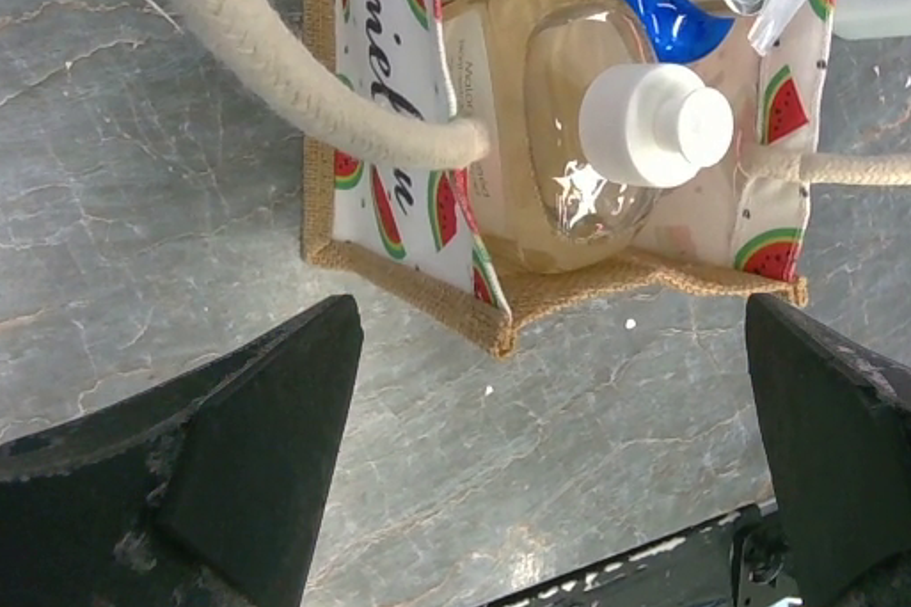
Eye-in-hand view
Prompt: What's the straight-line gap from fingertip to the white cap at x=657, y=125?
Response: 50 mm

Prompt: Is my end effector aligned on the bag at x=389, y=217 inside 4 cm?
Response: no

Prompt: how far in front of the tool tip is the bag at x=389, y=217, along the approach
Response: 82 mm

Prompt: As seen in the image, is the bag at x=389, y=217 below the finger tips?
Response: no

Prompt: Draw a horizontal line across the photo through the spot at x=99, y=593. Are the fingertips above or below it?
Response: above

